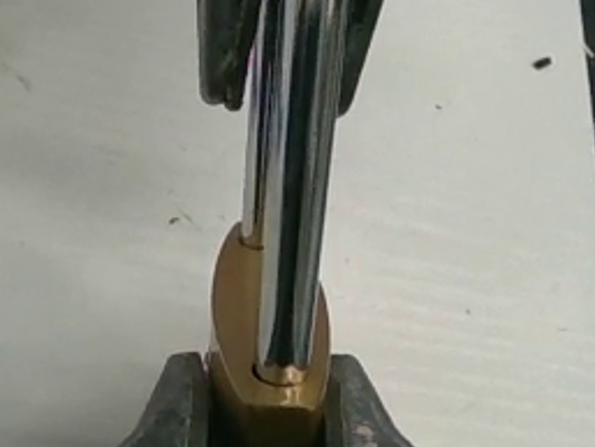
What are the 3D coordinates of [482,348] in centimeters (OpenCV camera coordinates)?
(4.1, 2.8, 20.0)

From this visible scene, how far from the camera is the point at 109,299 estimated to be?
0.189 meters

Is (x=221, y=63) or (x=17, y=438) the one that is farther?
(x=17, y=438)

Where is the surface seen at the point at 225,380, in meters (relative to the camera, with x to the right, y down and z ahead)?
(-0.009, 0.019, 0.109)

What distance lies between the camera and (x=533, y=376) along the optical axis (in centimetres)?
19.8

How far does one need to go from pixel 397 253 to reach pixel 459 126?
0.047 metres

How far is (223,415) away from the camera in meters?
0.112

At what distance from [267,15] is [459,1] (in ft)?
0.580

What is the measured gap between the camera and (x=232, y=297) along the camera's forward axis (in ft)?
0.383

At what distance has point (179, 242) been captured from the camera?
0.201m

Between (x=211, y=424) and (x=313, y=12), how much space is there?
5.2 cm

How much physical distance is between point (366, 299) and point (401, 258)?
1.5 cm

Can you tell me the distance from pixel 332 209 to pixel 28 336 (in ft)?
0.248

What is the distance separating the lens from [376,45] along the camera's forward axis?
0.250 metres

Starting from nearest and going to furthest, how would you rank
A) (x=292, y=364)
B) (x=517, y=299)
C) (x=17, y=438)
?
(x=292, y=364) → (x=17, y=438) → (x=517, y=299)

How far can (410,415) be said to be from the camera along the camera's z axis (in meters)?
0.187

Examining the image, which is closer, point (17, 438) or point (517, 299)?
point (17, 438)

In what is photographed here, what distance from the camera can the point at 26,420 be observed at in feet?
0.561

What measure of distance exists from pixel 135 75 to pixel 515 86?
103 mm

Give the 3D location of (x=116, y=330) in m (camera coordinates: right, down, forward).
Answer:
(-0.037, 0.022, 0.185)

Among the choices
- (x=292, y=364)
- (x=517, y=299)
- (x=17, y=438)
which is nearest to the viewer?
(x=292, y=364)

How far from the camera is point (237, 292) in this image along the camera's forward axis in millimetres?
117
